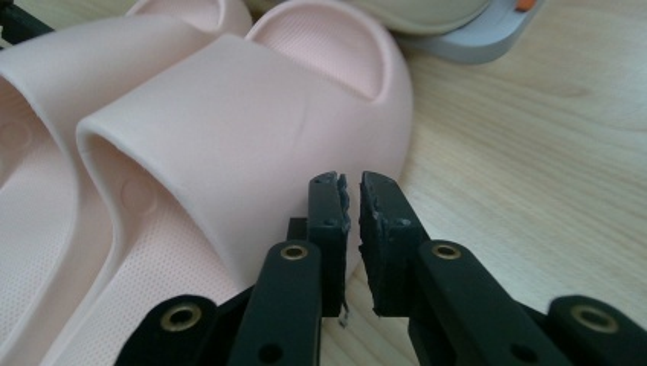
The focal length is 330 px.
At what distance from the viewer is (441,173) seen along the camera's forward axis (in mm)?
154

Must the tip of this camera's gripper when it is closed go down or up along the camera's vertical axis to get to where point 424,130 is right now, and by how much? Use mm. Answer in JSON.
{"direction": "up", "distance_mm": 33}

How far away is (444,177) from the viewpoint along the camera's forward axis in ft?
0.502

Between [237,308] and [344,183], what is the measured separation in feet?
0.158

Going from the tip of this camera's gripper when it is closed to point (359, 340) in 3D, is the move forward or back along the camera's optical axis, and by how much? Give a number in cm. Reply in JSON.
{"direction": "forward", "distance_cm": 2.1}

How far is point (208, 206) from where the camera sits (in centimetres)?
8.4

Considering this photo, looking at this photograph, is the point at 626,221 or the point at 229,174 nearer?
the point at 229,174

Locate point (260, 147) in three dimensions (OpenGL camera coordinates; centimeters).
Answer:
(-2.0, 1.2, -10.8)

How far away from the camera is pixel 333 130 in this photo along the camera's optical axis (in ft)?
0.374

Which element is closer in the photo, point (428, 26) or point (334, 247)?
point (334, 247)

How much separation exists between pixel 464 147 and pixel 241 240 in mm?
116

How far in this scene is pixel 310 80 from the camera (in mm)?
120

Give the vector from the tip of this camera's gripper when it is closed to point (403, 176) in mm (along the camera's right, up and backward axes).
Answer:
(30, 10, -46)

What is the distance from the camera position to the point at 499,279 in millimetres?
130

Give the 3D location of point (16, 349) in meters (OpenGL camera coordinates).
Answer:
(-0.146, -0.080, -0.157)

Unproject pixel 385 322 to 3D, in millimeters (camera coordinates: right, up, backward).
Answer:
(25, -57, -134)

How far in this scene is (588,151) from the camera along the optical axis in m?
0.142

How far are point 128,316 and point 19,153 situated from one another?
0.422 feet

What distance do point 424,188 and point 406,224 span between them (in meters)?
0.083

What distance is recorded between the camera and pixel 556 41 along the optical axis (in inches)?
6.63

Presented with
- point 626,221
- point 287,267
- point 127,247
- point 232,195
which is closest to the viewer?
point 287,267

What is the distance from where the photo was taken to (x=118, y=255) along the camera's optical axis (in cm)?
15.1

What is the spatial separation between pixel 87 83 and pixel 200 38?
2.44 inches

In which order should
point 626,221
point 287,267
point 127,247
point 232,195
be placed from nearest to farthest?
1. point 287,267
2. point 232,195
3. point 626,221
4. point 127,247

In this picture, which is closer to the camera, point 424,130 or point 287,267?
point 287,267

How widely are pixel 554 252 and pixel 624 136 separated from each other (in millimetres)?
62

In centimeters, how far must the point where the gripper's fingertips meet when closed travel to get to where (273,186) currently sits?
2.9
